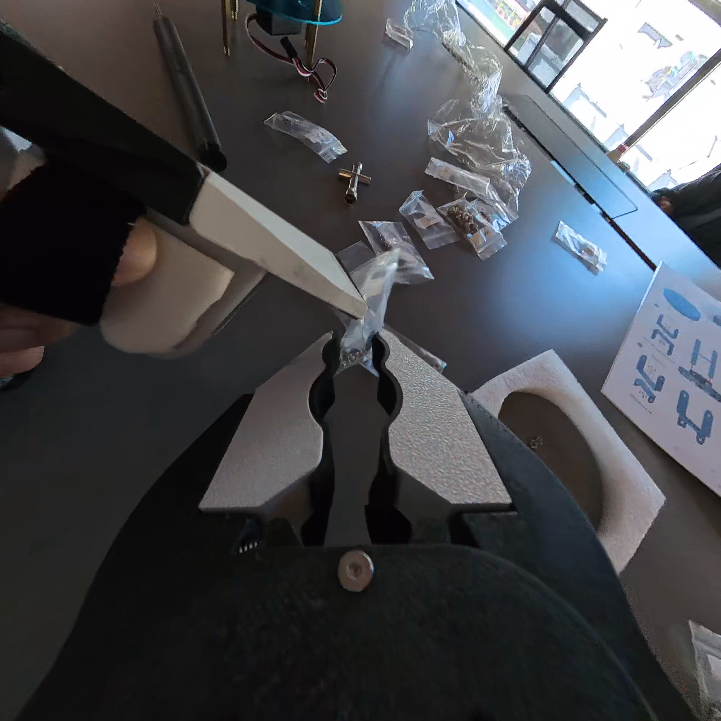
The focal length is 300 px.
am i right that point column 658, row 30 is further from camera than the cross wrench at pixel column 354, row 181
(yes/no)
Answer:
Yes
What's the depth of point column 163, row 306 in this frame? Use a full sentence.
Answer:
Point column 163, row 306 appears at a camera distance of 90 mm.
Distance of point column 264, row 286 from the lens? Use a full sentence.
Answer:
The range from the camera to point column 264, row 286 is 181 mm.
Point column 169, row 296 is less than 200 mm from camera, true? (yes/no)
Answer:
Yes
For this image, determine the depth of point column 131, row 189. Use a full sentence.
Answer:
The camera's distance to point column 131, row 189 comes out to 70 mm.
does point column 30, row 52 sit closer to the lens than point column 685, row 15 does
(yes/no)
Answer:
Yes
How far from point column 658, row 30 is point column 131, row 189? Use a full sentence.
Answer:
The segment joining point column 131, row 189 and point column 658, row 30 has a length of 3895 mm.
